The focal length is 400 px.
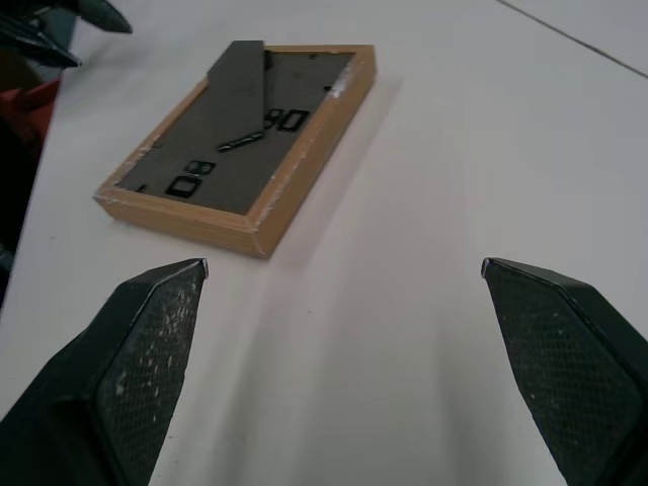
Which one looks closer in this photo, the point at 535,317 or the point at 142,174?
the point at 535,317

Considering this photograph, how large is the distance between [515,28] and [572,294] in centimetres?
23.5

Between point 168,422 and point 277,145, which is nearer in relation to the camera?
point 168,422

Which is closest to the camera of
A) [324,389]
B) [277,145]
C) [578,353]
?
[578,353]

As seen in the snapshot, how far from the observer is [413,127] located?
21.6 cm

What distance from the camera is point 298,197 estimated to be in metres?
0.194

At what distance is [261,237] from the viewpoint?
17.2cm

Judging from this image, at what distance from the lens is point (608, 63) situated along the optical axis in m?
0.205

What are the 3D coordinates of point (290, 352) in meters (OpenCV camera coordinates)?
(-0.011, 0.042, 0.154)

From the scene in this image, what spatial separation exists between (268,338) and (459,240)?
87mm

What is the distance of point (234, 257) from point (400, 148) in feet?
0.335

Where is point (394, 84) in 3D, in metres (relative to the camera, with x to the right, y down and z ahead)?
(0.046, -0.097, 0.243)

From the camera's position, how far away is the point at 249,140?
0.202 metres

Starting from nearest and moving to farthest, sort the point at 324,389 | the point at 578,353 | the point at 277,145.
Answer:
the point at 578,353 < the point at 324,389 < the point at 277,145

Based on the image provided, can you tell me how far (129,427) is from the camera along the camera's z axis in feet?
0.201

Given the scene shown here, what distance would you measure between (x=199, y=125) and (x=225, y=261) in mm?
86

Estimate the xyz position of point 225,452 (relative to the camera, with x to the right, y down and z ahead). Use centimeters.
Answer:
(-3.3, 7.3, 13.9)

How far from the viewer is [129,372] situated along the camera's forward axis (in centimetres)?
6.2

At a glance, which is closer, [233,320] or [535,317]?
[535,317]

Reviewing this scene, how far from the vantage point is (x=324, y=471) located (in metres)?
0.127

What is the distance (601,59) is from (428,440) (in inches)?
8.42

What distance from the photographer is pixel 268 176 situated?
18.3 centimetres

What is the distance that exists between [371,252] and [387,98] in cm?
11.2
